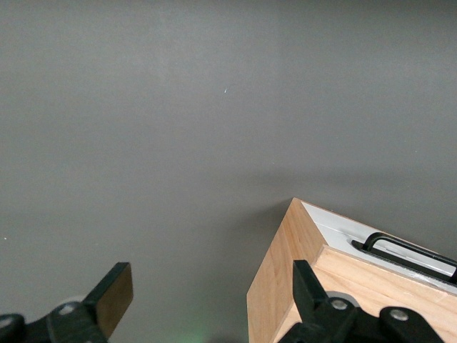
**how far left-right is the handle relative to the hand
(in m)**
About 0.219 m to the right.

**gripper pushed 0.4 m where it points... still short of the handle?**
No.

